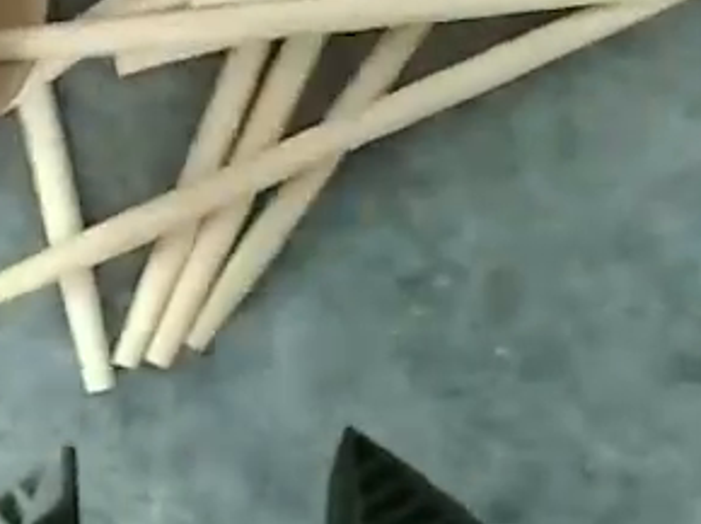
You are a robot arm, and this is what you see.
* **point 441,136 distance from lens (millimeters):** 151
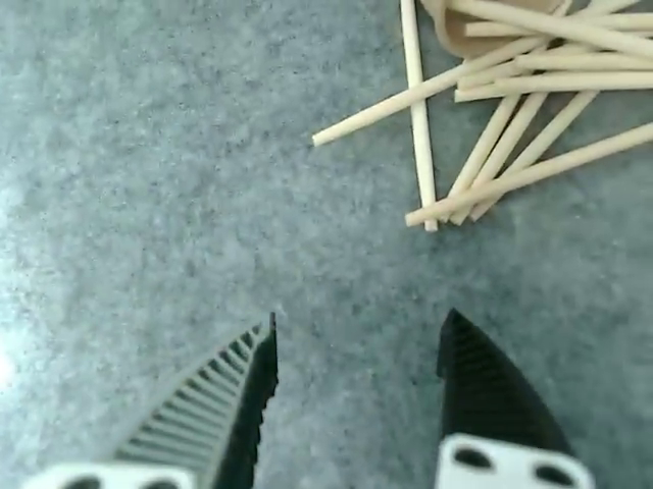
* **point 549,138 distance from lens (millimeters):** 138
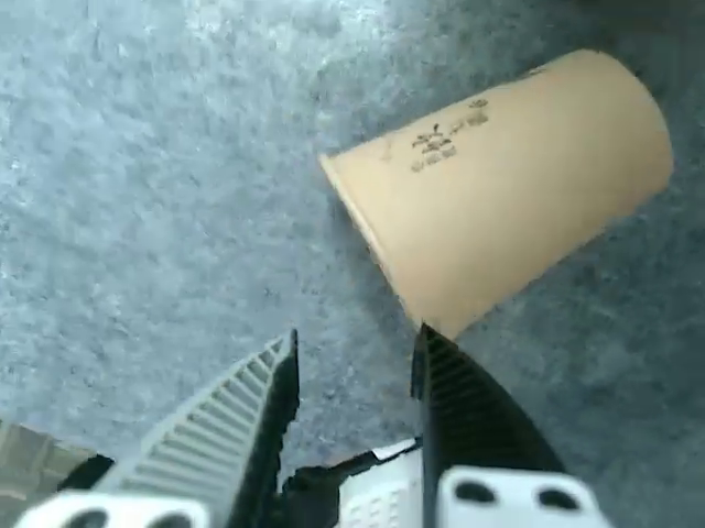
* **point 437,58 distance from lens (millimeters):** 165
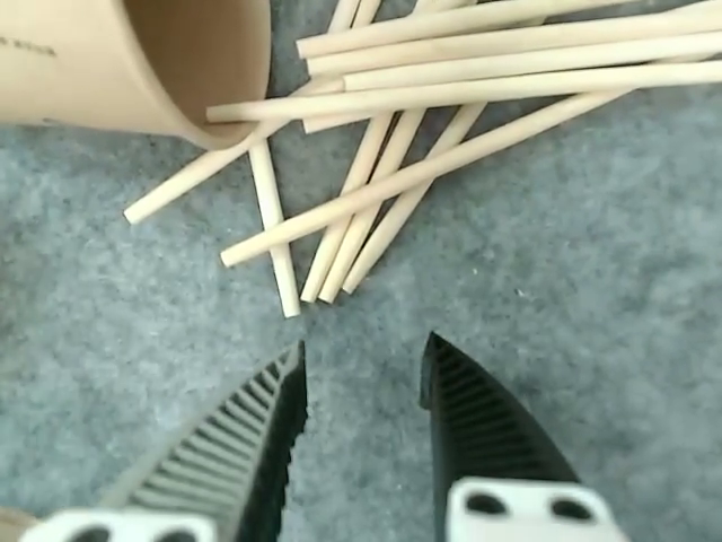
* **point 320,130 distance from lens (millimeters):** 124
